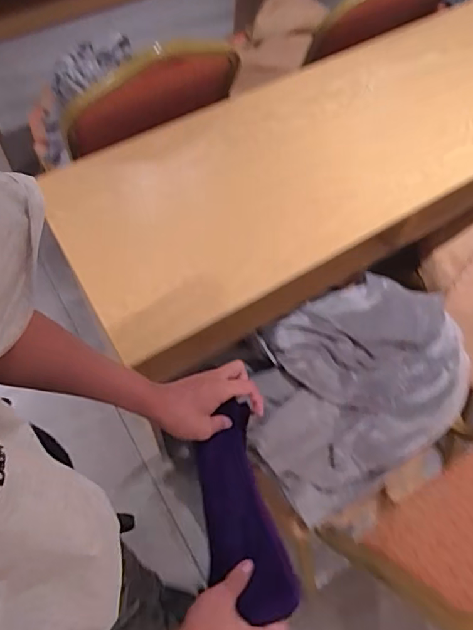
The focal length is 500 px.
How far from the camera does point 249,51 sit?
4.725 ft

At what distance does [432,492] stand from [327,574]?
22.21 inches

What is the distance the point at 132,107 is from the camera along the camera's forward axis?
37.65 inches

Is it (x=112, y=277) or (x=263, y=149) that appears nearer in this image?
(x=112, y=277)

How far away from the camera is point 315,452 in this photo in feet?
3.226

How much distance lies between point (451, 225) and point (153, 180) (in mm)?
775

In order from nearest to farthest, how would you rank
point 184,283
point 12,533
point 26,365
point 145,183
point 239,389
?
point 12,533
point 26,365
point 239,389
point 184,283
point 145,183

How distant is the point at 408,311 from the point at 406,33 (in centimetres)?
61.0

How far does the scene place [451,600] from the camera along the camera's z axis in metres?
0.640

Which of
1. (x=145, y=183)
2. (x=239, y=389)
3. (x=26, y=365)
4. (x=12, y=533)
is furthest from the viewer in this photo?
(x=145, y=183)

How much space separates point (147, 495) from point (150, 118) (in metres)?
0.969

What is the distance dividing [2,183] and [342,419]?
770mm

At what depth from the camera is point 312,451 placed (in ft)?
3.230

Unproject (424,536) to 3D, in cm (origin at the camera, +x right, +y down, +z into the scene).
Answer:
(26.3, 30.6, 77.5)

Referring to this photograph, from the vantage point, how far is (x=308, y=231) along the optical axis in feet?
2.839

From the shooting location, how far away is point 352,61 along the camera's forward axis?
100.7cm

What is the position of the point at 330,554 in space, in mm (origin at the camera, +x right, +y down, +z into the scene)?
(228, 582, 1351)

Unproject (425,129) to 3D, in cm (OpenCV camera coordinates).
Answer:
(37.0, -36.6, 97.1)

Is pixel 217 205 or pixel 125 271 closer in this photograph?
pixel 125 271

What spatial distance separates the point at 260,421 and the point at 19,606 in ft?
2.064

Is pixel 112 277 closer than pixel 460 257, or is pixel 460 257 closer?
pixel 112 277

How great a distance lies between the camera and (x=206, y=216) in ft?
2.930

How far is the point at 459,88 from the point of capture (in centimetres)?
101.5
